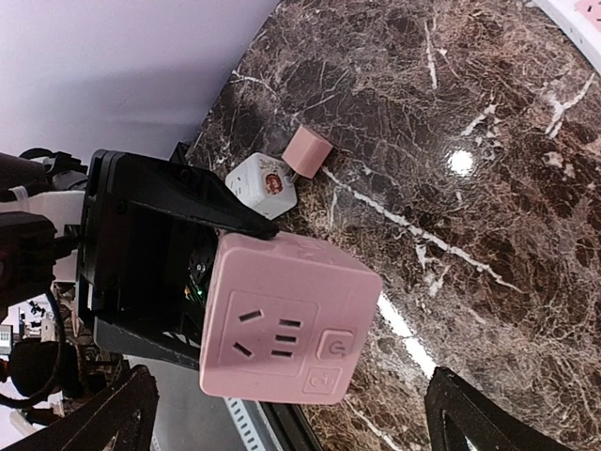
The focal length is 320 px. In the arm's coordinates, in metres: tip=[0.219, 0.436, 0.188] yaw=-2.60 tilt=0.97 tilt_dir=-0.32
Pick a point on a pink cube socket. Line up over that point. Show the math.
Pink cube socket: pixel (291, 303)
Where the gripper would land: (344, 374)
Offset right in the picture: about -0.005 m
Offset up in the picture: about 0.029 m
Picture right, in the arm's axes = (cos(yaw), sin(yaw)) = (cos(-2.60), sin(-2.60)) = (-0.857, -0.516)
Picture up, in the arm's axes = (-sin(yaw), cos(yaw)) = (0.516, -0.857)
Move = offset right * picture right + offset up * picture up = -0.005 * (-0.857, -0.516) + 0.029 * (0.516, -0.857) = (0.019, -0.022) m
New position = tip + move = (0.219, 0.436) + (0.019, -0.022) = (0.238, 0.414) m
Distance to move = sqrt(0.019^2 + (-0.022)^2) = 0.029 m
Lined up before moving (within 0.02 m)? 0.029 >= 0.02, so no
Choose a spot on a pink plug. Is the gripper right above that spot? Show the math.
Pink plug: pixel (307, 150)
Where the gripper would land: (344, 374)
Offset right in the picture: about -0.122 m
Offset up in the picture: about 0.179 m
Picture right, in the arm's axes = (cos(yaw), sin(yaw)) = (cos(-2.60), sin(-2.60)) = (-0.857, -0.516)
Picture up, in the arm's axes = (-sin(yaw), cos(yaw)) = (0.516, -0.857)
Move = offset right * picture right + offset up * picture up = -0.122 * (-0.857, -0.516) + 0.179 * (0.516, -0.857) = (0.197, -0.090) m
New position = tip + move = (0.219, 0.436) + (0.197, -0.090) = (0.416, 0.346) m
Distance to move = sqrt(0.197^2 + (-0.090)^2) = 0.217 m
Lined up (within 0.02 m)? 0.217 >= 0.02, so no
